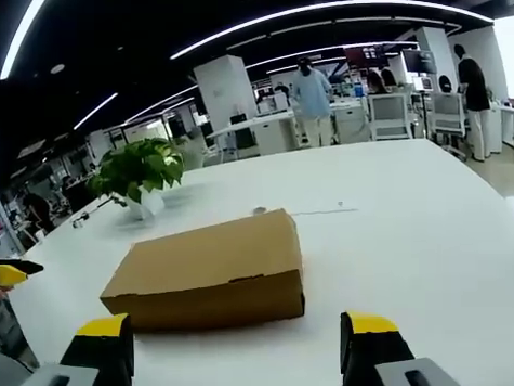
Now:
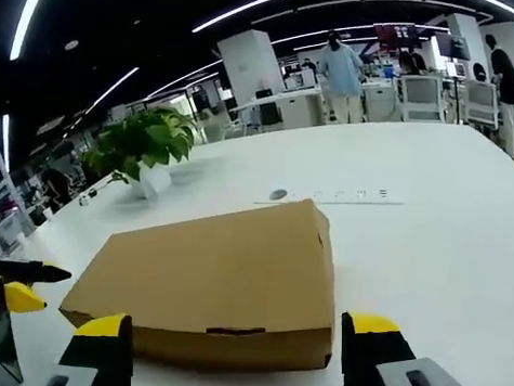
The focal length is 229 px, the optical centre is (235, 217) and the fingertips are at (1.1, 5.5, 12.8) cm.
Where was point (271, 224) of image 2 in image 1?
[252, 228]
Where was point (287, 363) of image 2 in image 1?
[272, 315]
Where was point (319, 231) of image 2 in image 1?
[292, 227]
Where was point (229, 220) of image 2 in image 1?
[220, 228]
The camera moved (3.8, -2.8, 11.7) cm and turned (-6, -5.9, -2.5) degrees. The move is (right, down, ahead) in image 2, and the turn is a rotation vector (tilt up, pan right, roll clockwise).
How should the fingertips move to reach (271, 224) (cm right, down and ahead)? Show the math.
Same point in image 1: (252, 228)
Lens distortion: too large to triangulate
Depth ≈ 22.0 cm
Right of the camera = (x − centre x) × depth ÷ focal length = (271 − 235) × 22.0 ÷ 229 = 3.5 cm
Down from the camera = (y − centre y) × depth ÷ focal length = (224 − 217) × 22.0 ÷ 229 = 0.7 cm
From the fingertips = (right, down, depth) − fingertips = (3.5, 0.7, 22.0) − (1.1, 5.5, 12.8) = (2.4, -4.8, 9.2) cm
If I closed now, would that point be between the fingertips? no
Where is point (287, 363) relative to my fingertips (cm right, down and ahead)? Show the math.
Same point in image 1: (272, 315)
Lens distortion: too large to triangulate
Depth ≈ 15.7 cm
Right of the camera ≈ 4.3 cm
Down from the camera ≈ 12.0 cm
From the fingertips = (right, down, depth) − fingertips = (4.3, 12.0, 15.7) − (1.1, 5.5, 12.8) = (3.2, 6.5, 2.9) cm
If I closed now, would that point be between the fingertips? no
